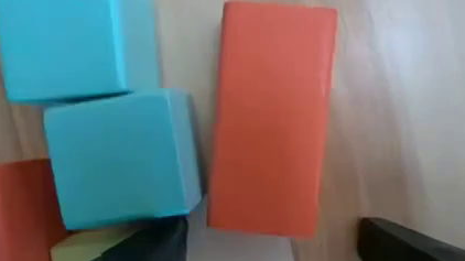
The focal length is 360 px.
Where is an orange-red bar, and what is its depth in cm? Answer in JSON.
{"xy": [271, 119], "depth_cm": 8.5}
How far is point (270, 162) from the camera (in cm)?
8.6
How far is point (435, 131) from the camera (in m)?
0.105
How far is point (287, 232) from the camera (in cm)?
8.7
